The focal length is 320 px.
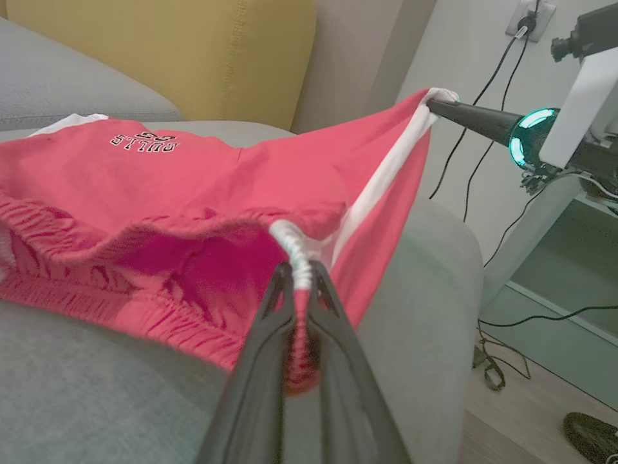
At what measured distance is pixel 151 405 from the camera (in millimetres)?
131

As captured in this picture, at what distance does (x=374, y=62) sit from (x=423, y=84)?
0.281 m

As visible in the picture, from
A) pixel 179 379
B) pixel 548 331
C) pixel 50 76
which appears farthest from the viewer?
pixel 548 331

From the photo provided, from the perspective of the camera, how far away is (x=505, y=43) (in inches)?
35.27

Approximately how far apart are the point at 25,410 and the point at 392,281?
25.5 cm

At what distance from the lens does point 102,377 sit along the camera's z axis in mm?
131

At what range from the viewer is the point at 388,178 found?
0.684 ft

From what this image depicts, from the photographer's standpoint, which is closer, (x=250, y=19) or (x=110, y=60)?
(x=250, y=19)

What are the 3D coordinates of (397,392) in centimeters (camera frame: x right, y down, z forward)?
(5.6, 10.1, 19.4)

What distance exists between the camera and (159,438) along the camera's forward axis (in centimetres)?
12.2

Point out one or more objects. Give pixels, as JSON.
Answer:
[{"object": "waistband", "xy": [99, 238]}]

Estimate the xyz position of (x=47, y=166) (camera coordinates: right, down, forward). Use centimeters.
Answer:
(-19.7, -4.9, 22.7)

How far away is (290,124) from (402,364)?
33.04 inches

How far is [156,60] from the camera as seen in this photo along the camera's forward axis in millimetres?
711

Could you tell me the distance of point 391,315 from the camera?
0.248 meters

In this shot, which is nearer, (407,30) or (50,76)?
(50,76)

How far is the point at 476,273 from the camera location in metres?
0.376

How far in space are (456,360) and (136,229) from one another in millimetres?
235
